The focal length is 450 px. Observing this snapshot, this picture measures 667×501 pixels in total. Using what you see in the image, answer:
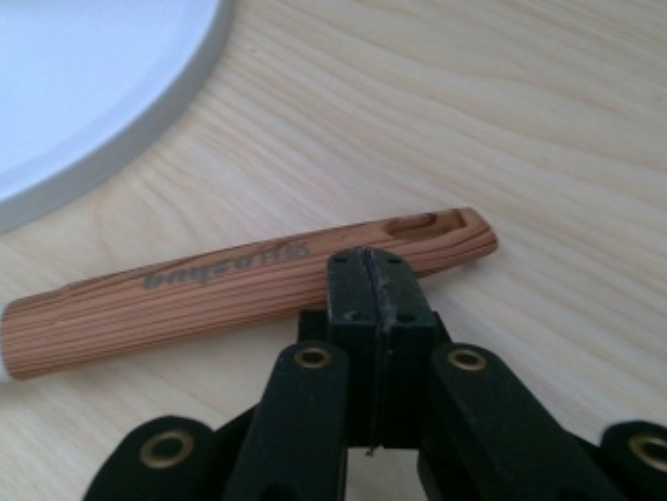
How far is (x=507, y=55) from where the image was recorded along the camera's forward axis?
16.3cm

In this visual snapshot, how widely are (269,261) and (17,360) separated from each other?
6.7 cm

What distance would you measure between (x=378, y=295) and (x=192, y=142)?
95 mm

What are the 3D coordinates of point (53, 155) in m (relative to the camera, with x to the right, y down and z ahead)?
(-0.083, -0.028, 0.131)

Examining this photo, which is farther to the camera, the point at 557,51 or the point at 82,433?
the point at 557,51

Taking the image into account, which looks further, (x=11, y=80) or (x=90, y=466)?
(x=11, y=80)

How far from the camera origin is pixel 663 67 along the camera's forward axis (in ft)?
0.52

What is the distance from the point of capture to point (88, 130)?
13.4cm

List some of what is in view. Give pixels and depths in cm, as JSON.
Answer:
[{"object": "wooden handle", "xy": [242, 282], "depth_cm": 10.9}]

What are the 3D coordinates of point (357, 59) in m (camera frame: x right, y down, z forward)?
(0.008, -0.068, 0.162)

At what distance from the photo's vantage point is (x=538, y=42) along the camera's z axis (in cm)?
16.5

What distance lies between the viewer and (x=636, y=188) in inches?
5.44

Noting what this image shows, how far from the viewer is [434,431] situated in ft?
0.23

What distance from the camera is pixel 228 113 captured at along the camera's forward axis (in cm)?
15.2

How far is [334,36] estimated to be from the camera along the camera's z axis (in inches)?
6.59

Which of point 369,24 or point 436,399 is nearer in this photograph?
point 436,399

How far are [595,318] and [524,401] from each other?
0.242 ft

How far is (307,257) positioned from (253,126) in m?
0.07
